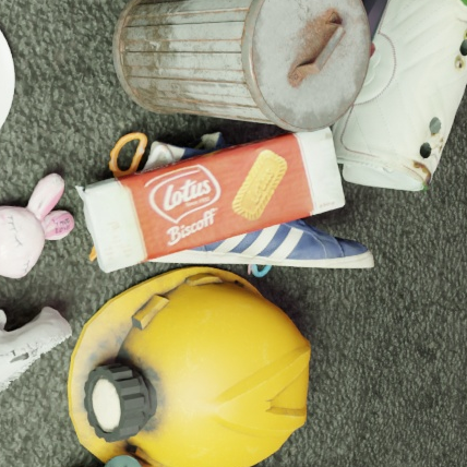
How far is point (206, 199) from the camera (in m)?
0.847
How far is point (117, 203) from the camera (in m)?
0.895
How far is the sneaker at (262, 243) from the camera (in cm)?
94.0
